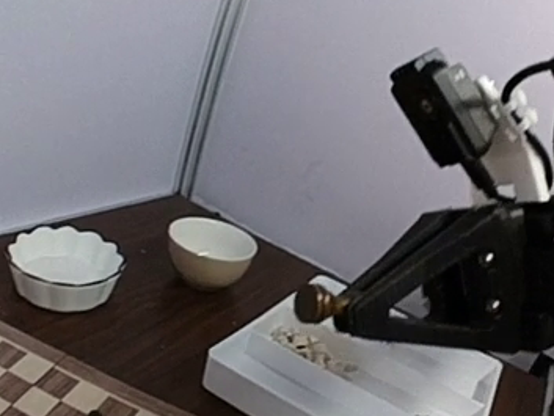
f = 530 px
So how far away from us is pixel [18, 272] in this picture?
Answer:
Approximately 516 millimetres.
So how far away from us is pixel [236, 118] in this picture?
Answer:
Approximately 959 millimetres.
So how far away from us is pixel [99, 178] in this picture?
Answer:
Approximately 822 millimetres.
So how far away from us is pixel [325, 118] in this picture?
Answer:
Approximately 867 millimetres.
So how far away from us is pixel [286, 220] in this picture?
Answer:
Approximately 935 millimetres.
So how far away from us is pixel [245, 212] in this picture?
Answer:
Approximately 979 millimetres.
